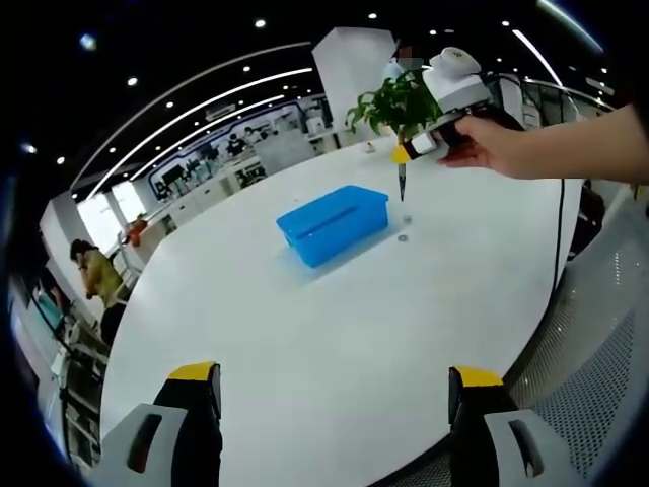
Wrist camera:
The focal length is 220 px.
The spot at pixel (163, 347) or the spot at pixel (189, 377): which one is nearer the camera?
the spot at pixel (189, 377)

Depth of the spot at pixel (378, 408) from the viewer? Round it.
15 cm

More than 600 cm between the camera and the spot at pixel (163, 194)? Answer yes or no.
no

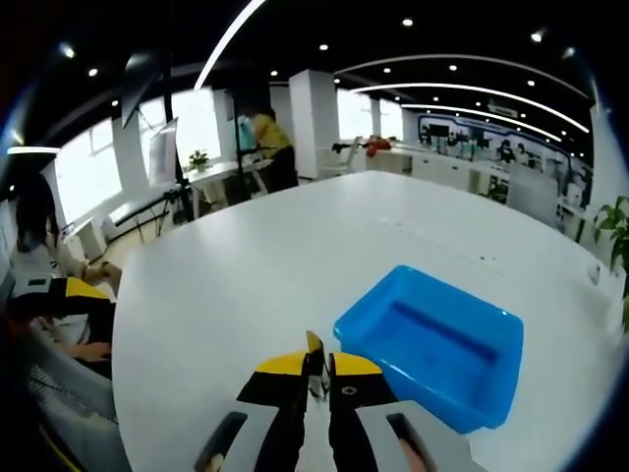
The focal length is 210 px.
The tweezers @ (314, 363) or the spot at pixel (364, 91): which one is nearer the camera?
the tweezers @ (314, 363)

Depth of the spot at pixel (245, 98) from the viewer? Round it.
130 cm

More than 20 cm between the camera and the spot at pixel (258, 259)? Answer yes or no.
yes

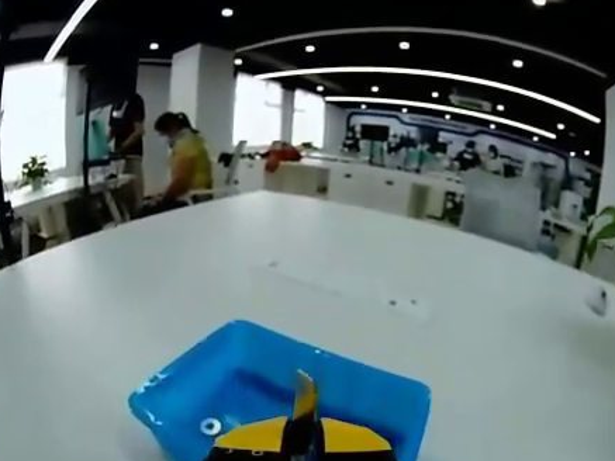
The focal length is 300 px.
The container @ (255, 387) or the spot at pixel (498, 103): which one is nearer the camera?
the container @ (255, 387)

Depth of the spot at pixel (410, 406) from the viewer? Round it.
17 cm

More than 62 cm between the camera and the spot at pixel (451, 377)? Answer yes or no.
no

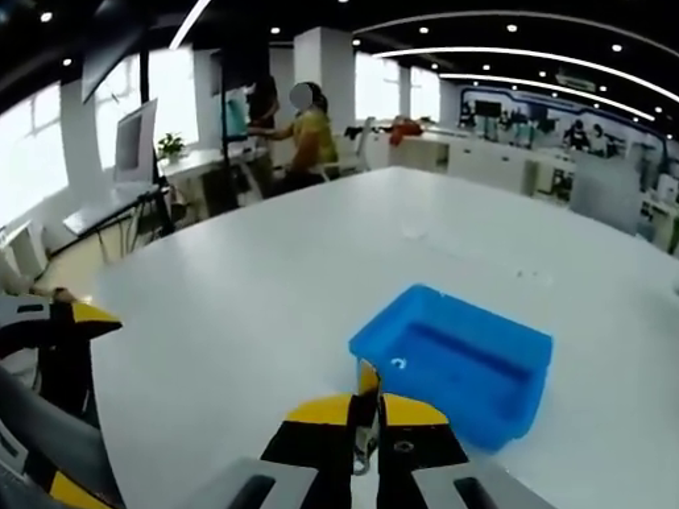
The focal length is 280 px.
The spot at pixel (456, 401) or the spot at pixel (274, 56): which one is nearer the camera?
the spot at pixel (456, 401)

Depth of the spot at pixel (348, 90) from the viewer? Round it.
391 cm

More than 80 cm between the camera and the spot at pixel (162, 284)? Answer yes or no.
no

